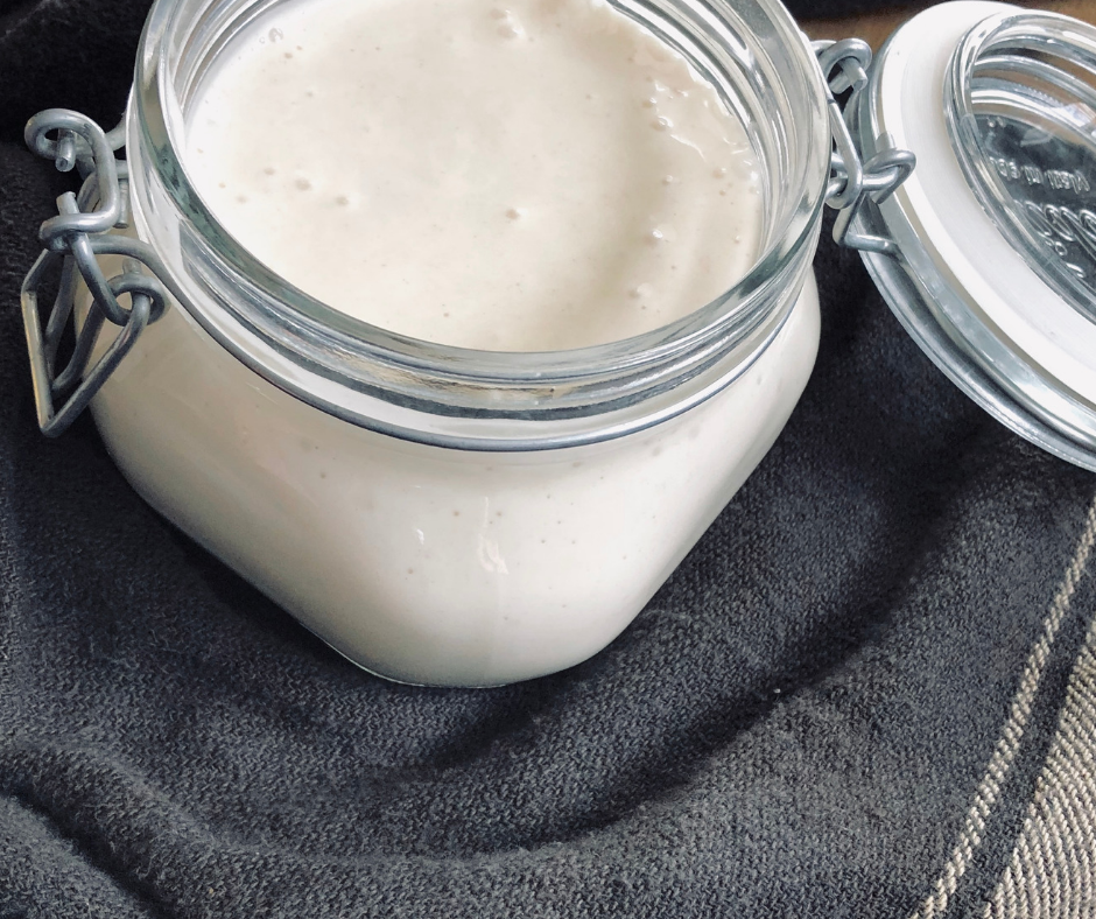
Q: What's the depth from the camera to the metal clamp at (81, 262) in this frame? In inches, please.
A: 9.7 in
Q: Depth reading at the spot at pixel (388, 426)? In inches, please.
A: 9.9 in
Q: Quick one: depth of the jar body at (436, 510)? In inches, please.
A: 10.5 in
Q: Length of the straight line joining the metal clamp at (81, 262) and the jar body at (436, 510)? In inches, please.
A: 2.5 in
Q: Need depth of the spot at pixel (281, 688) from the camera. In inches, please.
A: 12.2 in
